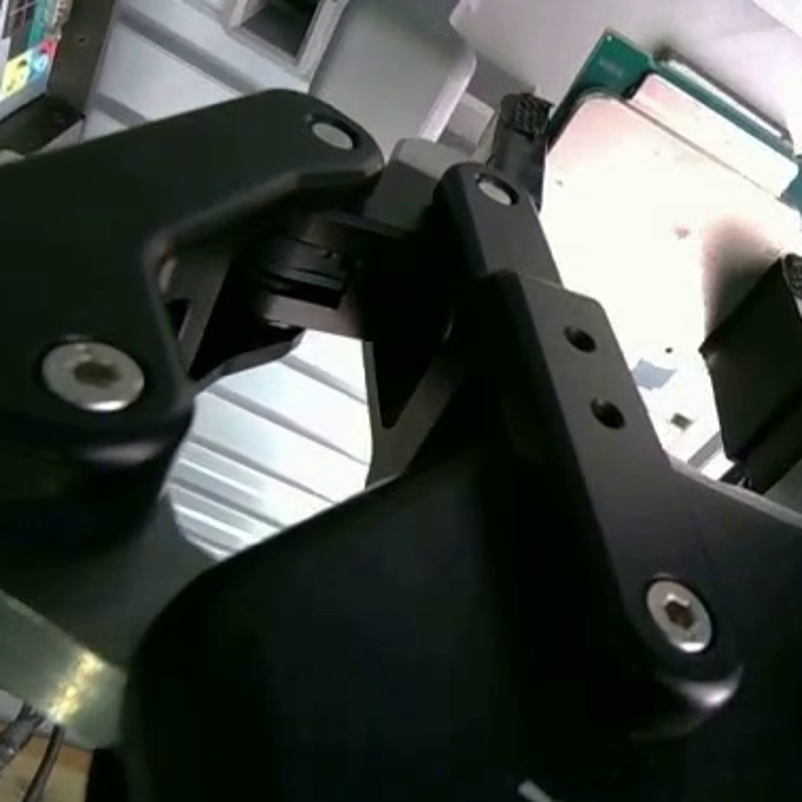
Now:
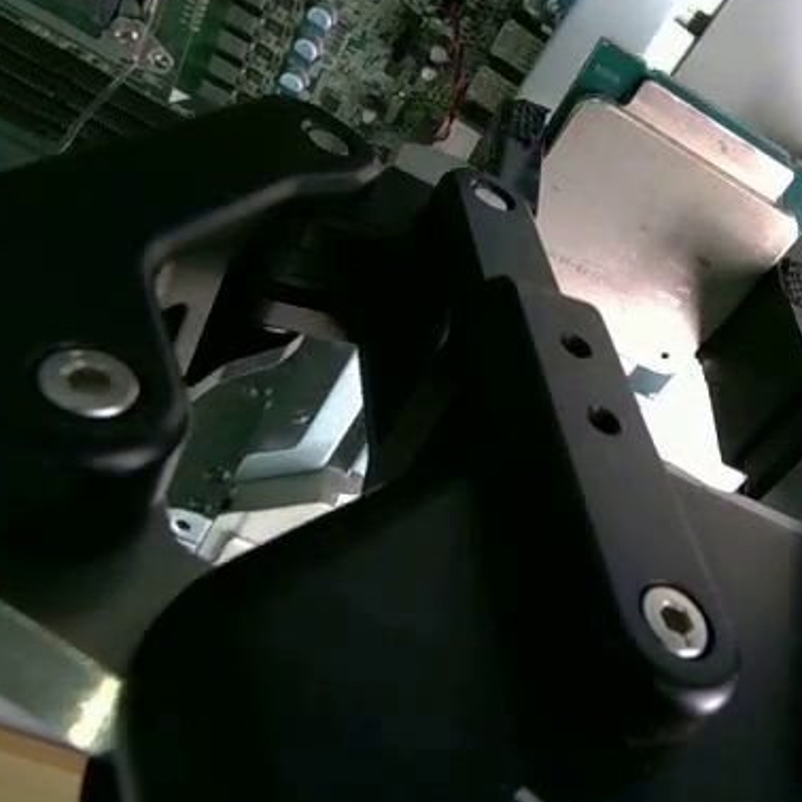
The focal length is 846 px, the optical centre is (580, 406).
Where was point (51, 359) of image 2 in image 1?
on the gripper
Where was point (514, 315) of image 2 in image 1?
on the gripper
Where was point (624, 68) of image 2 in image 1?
moved
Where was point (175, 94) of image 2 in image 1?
out of view
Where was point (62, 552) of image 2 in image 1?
on the gripper
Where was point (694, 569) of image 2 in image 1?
on the gripper
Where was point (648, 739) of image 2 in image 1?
on the gripper
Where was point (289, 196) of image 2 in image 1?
on the gripper
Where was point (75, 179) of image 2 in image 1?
on the gripper
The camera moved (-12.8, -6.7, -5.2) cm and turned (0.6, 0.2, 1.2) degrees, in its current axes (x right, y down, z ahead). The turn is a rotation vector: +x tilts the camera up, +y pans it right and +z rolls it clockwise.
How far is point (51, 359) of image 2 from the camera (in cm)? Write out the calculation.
In image 1: it moves with the camera, so can't triangulate
Estimated depth ≈ 6.4 cm
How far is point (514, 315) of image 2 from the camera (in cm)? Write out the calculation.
In image 1: it moves with the camera, so can't triangulate
Estimated depth ≈ 9.0 cm
